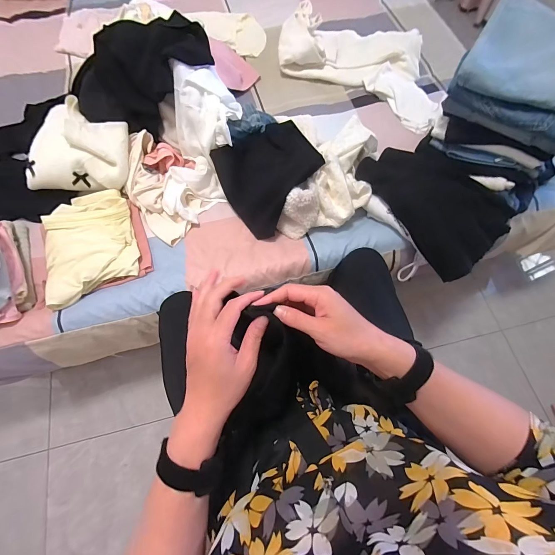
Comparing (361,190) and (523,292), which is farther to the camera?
(523,292)

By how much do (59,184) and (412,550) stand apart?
38.75 inches

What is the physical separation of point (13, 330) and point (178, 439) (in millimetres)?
615

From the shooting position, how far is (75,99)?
768mm

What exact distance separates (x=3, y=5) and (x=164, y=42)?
1113 millimetres

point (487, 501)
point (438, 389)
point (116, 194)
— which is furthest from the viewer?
point (116, 194)

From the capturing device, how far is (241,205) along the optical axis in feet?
2.591

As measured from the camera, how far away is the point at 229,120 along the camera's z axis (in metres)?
0.792

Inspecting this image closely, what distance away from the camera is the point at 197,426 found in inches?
11.15

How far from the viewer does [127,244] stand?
0.746 m

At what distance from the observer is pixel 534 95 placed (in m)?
0.579

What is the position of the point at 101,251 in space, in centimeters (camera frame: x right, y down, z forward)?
(-43.7, -6.6, 72.3)

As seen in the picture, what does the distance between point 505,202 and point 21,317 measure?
1183 millimetres

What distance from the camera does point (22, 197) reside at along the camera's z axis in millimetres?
848

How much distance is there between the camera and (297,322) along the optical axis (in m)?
0.313

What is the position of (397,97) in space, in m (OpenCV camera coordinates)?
(0.399, -0.601, 0.971)

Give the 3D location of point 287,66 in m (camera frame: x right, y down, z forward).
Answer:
(0.035, -0.720, 0.992)

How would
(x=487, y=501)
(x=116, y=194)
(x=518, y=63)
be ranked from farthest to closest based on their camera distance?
(x=116, y=194)
(x=518, y=63)
(x=487, y=501)

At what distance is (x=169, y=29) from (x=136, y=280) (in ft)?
2.109

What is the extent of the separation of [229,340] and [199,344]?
0.099 feet

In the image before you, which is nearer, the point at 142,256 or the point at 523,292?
the point at 142,256

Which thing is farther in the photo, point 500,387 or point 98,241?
point 500,387

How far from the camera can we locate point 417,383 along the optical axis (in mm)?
301
